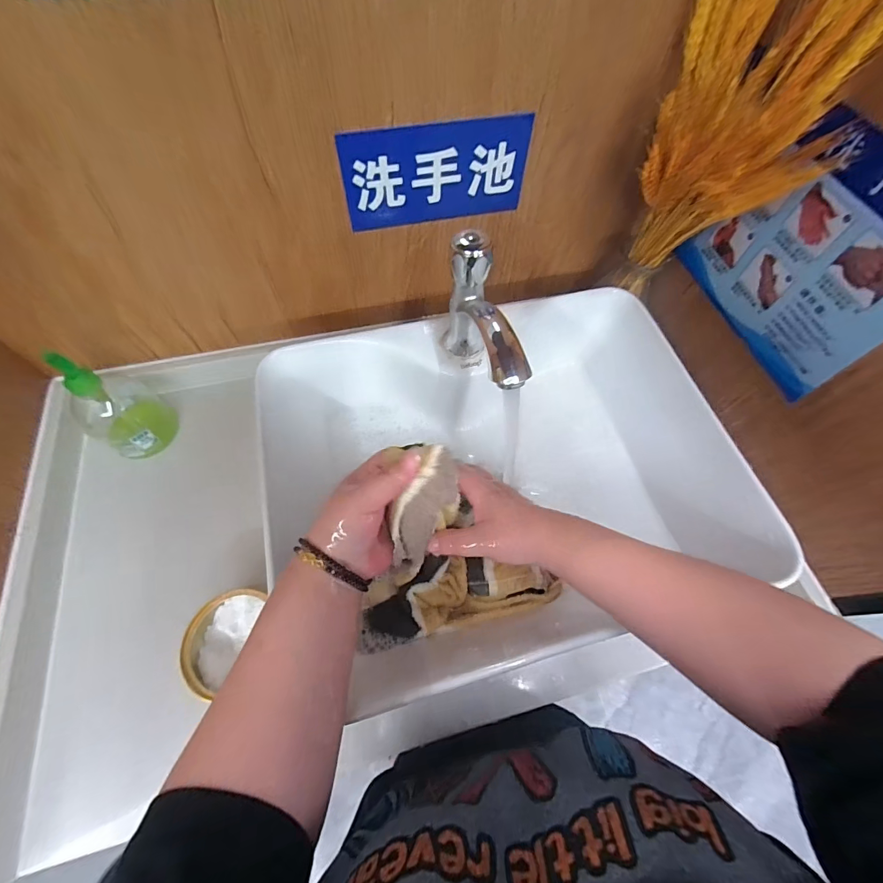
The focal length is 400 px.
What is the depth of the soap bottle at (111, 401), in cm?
49.0
